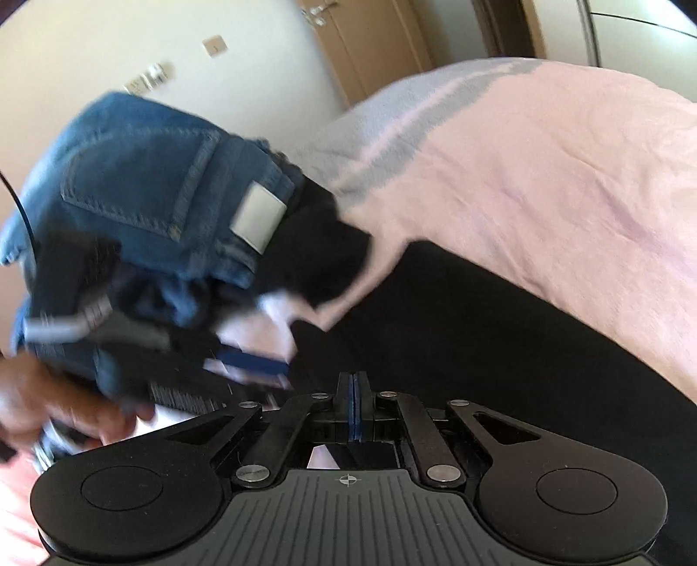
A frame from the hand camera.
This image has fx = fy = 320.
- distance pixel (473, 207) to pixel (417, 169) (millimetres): 109
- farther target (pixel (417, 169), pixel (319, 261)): pixel (417, 169)
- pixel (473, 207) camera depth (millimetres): 336
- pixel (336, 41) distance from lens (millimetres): 1094
